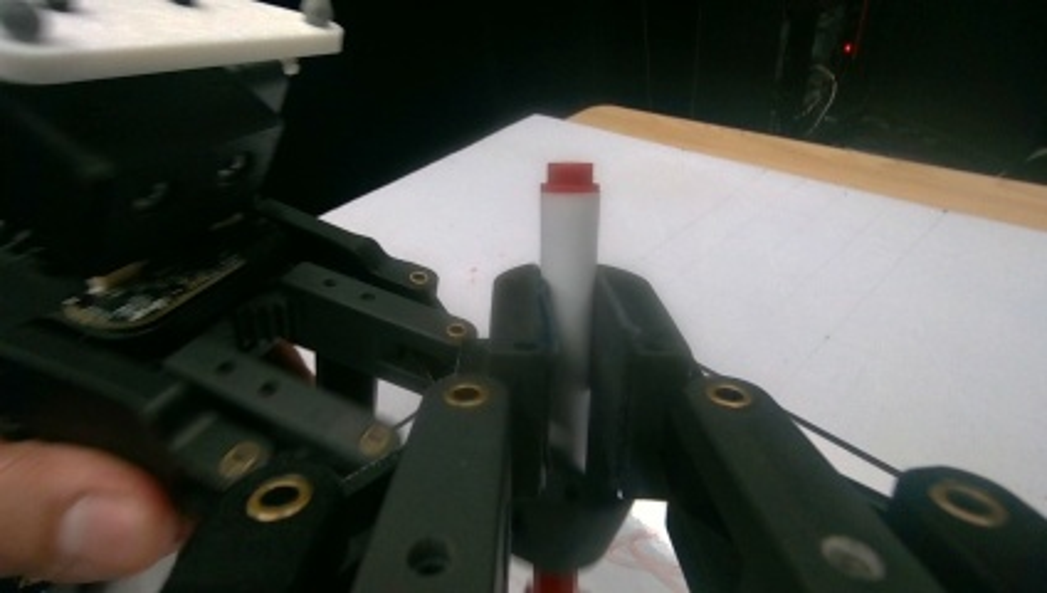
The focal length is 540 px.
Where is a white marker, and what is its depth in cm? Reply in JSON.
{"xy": [569, 189], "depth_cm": 9.0}
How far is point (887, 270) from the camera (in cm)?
30.3
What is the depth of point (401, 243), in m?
0.419
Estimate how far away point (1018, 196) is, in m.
0.370
